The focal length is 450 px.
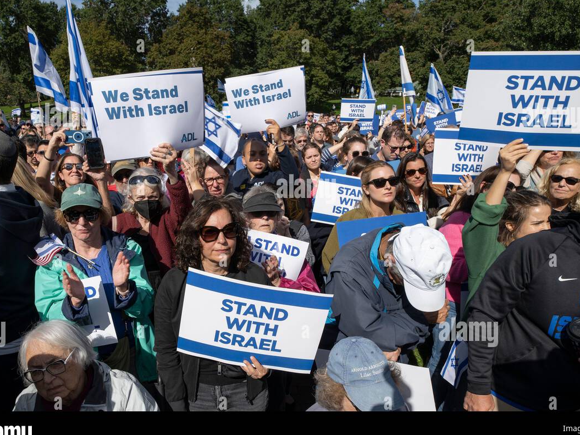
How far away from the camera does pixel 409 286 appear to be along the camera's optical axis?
8.35 feet

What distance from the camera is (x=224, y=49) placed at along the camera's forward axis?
144ft

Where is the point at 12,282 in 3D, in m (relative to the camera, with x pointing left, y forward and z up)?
(1.68, 2.80, -0.40)

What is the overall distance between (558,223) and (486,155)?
145 centimetres

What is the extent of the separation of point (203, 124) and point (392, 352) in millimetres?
2848

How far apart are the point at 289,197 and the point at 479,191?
2.30 metres

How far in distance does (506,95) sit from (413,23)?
51538mm

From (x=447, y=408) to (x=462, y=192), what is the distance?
224 cm

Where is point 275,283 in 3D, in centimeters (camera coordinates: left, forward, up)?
(10, 327, -48)

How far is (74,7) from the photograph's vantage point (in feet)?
234

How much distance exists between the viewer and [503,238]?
318 centimetres

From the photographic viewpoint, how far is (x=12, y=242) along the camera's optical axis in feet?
8.97

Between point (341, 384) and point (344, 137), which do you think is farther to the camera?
point (344, 137)

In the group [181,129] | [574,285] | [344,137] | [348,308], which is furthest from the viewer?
[344,137]

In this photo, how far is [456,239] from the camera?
3.41 meters

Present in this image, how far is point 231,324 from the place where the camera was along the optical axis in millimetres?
2647

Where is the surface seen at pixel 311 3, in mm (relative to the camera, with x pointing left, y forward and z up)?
(-2624, 54378, 25907)

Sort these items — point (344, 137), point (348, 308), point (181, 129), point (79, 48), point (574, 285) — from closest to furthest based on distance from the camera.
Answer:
point (574, 285) → point (348, 308) → point (181, 129) → point (79, 48) → point (344, 137)

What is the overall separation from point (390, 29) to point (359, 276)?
193 feet

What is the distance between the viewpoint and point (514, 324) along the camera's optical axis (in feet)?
7.86

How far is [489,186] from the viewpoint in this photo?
3.53 meters

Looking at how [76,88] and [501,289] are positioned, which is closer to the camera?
[501,289]

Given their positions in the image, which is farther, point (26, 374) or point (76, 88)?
point (76, 88)
